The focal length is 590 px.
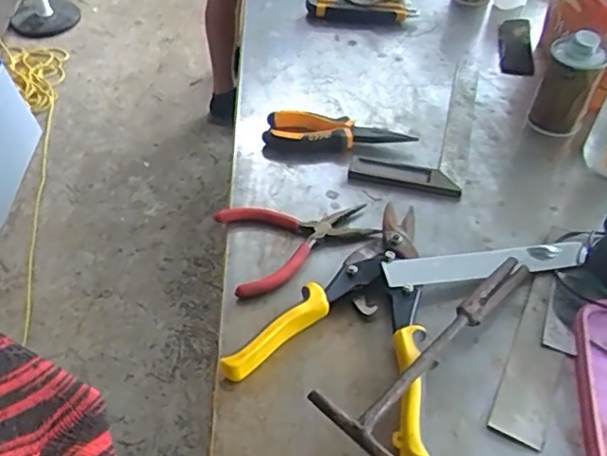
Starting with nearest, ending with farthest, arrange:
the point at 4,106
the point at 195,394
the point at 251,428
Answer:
the point at 251,428, the point at 195,394, the point at 4,106

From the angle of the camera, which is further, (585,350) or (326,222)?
(326,222)

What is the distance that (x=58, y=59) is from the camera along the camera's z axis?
7.083 ft

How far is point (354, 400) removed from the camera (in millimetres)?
448

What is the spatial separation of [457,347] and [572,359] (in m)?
0.084

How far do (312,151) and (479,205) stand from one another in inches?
6.95

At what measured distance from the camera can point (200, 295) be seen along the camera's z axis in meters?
1.437

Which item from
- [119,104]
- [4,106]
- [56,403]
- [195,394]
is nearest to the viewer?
[56,403]

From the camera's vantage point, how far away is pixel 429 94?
725 millimetres

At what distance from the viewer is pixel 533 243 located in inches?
21.92

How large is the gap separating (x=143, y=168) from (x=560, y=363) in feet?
4.865

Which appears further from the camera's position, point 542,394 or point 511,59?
point 511,59

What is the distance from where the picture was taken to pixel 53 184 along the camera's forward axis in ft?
5.572

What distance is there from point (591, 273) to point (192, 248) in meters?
1.138

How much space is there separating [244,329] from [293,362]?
0.156ft

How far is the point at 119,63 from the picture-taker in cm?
218.0

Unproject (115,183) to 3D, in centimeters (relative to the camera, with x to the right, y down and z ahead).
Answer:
(-56.5, -13.4, 171.6)

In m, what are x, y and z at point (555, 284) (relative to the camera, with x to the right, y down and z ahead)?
(0.211, 0.048, 0.525)

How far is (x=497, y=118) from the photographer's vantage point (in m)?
0.697

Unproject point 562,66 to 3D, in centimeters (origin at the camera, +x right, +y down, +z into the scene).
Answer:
(26.1, -16.5, 63.5)

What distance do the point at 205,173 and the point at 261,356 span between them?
135.0cm

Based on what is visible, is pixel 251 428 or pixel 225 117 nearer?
pixel 251 428

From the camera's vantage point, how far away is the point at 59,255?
1517 millimetres
